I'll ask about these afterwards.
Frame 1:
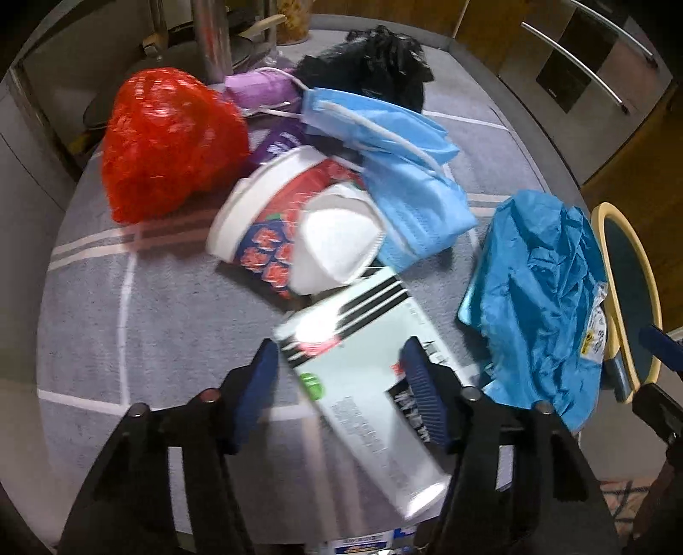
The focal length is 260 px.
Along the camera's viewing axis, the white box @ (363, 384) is 5 in out.
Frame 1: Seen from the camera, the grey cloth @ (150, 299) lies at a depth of 5 in.
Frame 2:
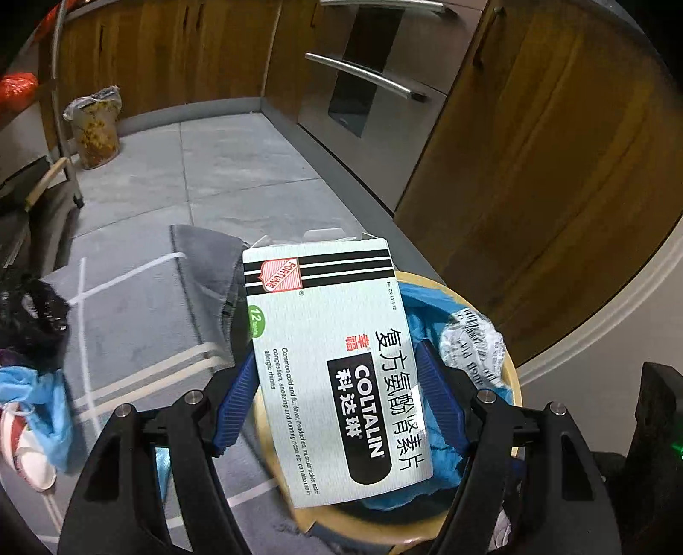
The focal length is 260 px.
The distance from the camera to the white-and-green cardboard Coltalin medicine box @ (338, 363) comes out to 4 in.
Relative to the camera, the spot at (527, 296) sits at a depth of 14 in.
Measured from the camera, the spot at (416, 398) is 4 in away.
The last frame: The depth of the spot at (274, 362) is 4 in.
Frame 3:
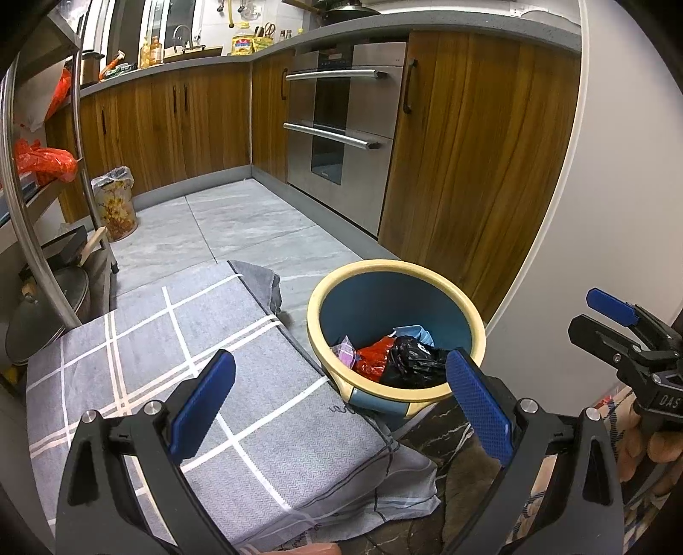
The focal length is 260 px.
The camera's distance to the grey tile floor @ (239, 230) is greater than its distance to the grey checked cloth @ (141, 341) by 28 in.
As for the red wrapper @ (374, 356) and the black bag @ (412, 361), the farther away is the red wrapper.
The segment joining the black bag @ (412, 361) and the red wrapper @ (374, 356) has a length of 4 in.
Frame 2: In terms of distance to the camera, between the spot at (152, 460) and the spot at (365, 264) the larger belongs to the spot at (365, 264).
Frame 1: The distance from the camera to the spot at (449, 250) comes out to 7 in.
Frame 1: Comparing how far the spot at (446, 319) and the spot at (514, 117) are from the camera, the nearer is the spot at (446, 319).
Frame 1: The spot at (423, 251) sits 5 in from the camera.
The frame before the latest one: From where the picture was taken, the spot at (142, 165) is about 28 in away.
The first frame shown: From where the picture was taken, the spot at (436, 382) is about 3 in away.
